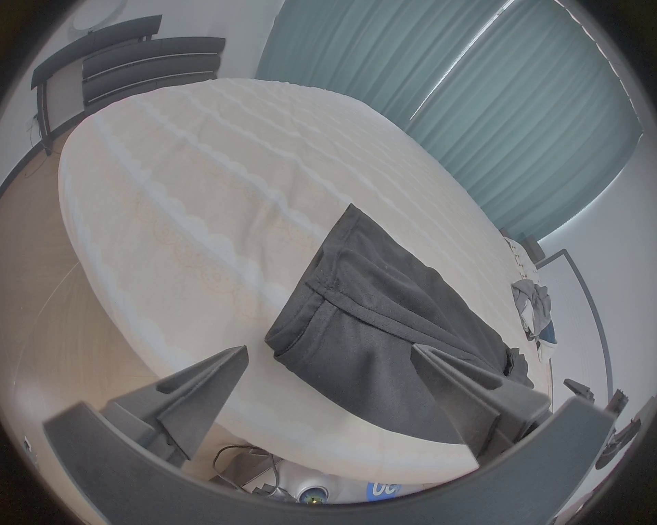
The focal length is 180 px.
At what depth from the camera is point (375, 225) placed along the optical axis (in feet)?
0.698

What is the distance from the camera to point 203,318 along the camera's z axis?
9.4 cm

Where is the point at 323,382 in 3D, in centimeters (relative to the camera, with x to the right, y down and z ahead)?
(-0.2, 8.0, 10.5)

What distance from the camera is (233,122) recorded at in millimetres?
207

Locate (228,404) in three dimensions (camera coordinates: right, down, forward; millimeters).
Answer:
(-59, 86, 81)

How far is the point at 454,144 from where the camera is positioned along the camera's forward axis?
1.063 meters

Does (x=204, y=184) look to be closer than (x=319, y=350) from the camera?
No

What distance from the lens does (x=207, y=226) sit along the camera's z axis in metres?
0.123

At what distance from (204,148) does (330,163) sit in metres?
0.176

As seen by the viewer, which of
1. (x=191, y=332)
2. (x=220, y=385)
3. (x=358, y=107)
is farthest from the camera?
(x=358, y=107)

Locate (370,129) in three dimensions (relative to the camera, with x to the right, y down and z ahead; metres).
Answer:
(0.149, -0.458, 0.513)

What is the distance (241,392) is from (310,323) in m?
0.064

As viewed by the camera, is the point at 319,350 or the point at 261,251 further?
the point at 261,251

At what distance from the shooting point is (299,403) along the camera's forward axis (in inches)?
3.74

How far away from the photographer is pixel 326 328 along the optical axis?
0.409ft

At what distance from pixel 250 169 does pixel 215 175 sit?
0.132 feet

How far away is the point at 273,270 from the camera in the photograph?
0.134 meters

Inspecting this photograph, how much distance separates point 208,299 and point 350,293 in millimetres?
107

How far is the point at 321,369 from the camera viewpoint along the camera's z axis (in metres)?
0.108

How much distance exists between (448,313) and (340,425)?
0.609 feet

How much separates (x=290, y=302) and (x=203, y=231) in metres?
0.087

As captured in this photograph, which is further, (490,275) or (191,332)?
(490,275)

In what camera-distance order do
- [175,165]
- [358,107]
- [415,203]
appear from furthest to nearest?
[358,107] → [415,203] → [175,165]
